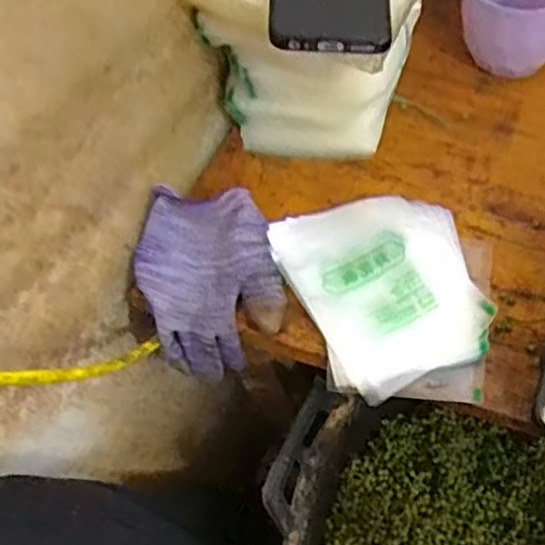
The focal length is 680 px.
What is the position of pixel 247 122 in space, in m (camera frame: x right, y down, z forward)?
(-0.014, -0.116, 0.608)

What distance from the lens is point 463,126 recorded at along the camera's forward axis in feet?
1.964

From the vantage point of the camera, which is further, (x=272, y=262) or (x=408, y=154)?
(x=408, y=154)

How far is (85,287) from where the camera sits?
50.6cm

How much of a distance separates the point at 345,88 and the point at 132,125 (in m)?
0.150

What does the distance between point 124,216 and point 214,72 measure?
0.486 ft

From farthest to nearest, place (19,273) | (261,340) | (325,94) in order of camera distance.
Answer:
(325,94)
(261,340)
(19,273)

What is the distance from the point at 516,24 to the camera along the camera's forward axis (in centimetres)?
59.0

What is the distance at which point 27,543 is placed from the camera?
39.8 centimetres

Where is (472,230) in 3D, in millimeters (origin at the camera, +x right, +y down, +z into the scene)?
(156, -33, 529)

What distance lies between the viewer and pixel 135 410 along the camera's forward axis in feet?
1.874

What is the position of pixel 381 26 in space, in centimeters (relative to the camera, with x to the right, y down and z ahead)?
(7.5, -15.6, 48.3)

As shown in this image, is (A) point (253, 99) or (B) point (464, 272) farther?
(A) point (253, 99)

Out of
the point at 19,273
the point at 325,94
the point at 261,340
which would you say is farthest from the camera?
the point at 325,94

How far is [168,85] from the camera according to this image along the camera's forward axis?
1.825ft

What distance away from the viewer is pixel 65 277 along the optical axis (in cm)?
48.6

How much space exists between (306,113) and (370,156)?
0.062 m

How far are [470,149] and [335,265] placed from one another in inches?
6.76

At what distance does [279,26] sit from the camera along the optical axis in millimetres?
486

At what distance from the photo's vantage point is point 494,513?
21.77 inches

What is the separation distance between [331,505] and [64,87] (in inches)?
14.44

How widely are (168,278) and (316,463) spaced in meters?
0.181
